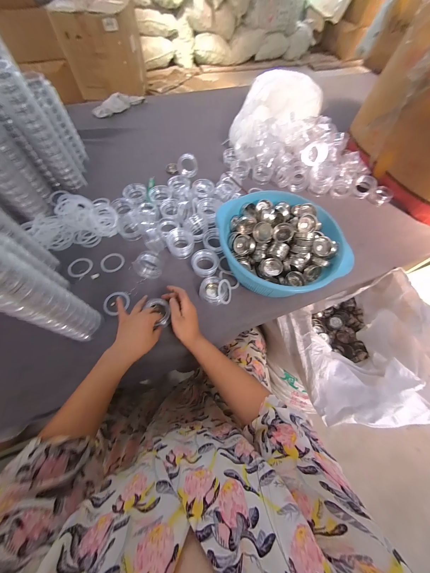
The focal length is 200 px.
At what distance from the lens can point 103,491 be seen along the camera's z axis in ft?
0.836

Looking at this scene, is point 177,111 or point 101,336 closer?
point 101,336

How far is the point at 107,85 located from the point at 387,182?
1.992m

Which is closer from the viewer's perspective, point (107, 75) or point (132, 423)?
point (132, 423)

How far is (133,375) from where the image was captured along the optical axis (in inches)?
26.21

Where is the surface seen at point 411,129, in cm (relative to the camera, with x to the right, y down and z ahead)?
(55.8, -44.7, 56.8)

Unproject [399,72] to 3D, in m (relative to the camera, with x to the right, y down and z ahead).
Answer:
(0.540, -0.628, 0.584)

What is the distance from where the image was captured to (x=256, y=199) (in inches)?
20.37

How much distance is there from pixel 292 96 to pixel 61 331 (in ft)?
3.364

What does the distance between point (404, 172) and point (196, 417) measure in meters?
0.924

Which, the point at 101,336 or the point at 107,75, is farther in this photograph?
the point at 107,75

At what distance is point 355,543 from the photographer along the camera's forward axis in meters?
0.167

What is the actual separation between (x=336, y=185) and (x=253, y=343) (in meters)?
0.606

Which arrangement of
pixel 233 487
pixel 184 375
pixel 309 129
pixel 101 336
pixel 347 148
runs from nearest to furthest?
pixel 233 487, pixel 101 336, pixel 309 129, pixel 347 148, pixel 184 375

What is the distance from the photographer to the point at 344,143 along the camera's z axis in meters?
0.749

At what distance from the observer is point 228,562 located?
16.8 centimetres

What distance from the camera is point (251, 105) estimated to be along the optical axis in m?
0.758

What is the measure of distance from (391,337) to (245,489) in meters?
0.558

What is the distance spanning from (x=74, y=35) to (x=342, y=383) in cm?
236.1

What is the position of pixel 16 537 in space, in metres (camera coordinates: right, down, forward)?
(-0.194, 0.245, 0.195)

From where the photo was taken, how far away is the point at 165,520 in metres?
0.209

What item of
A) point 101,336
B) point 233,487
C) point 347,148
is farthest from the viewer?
point 347,148

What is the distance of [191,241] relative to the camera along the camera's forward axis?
53.2 cm
